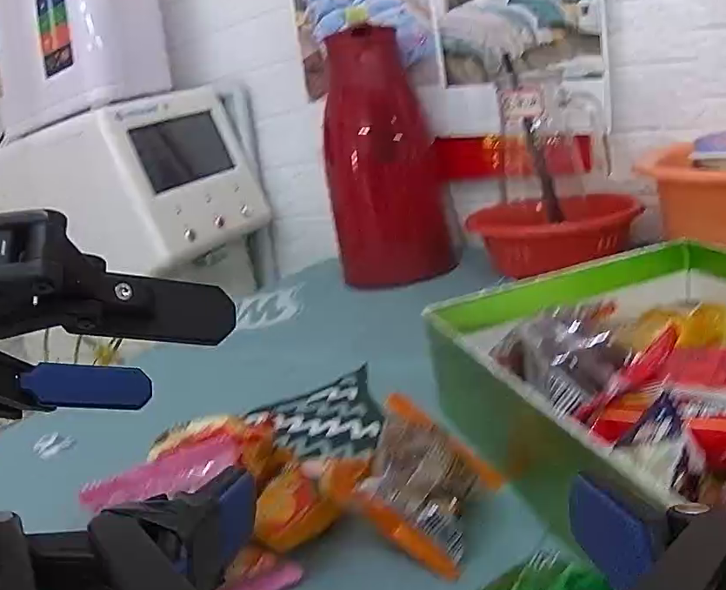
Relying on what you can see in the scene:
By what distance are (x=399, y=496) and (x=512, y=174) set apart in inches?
19.61

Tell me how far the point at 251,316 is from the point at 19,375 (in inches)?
18.61

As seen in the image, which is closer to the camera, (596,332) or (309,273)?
(596,332)

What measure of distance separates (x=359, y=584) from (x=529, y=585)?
0.09 meters

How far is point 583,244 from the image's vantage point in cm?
57.4

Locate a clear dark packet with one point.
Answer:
(554, 353)

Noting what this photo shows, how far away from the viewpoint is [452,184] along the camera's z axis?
78.4cm

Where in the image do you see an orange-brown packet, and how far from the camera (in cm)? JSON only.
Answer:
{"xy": [423, 475], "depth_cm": 26.4}

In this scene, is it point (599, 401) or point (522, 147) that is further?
point (522, 147)

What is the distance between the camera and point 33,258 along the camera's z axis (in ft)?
0.47

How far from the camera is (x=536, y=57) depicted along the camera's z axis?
666 mm

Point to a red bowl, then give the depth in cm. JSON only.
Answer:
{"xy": [554, 231], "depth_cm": 56.3}

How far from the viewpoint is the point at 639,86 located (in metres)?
0.64

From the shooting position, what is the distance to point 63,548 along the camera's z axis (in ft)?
0.26

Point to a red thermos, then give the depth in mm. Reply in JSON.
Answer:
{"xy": [380, 179], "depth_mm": 695}

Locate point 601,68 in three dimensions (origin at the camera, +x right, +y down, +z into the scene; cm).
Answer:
(25.0, -24.5, 63.1)

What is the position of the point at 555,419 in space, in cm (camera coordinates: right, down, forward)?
(7.2, 4.7, 23.4)

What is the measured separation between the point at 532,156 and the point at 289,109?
0.37m

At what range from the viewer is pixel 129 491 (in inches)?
10.81

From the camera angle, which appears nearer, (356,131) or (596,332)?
(596,332)

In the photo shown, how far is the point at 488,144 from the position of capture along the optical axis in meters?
0.73
